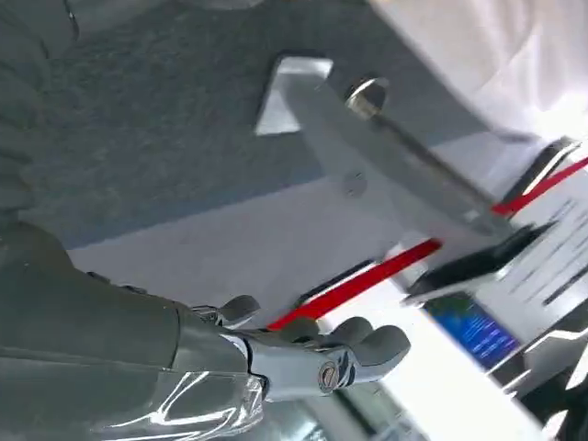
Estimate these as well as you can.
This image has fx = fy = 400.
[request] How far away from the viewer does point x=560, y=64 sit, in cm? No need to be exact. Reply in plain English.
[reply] Depth: 47 centimeters.
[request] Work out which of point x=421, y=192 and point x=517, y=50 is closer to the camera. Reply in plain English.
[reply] Point x=517, y=50 is nearer.
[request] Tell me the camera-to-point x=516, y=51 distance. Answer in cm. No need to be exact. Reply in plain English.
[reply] Around 47 centimeters.
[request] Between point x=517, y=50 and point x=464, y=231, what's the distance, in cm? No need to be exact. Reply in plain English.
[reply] They're about 77 centimeters apart.
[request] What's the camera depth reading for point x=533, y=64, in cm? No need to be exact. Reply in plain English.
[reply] 47 centimeters, roughly.
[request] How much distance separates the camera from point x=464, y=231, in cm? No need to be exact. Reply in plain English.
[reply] 116 centimeters.
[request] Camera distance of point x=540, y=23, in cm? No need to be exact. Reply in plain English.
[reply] Estimated at 45 centimeters.
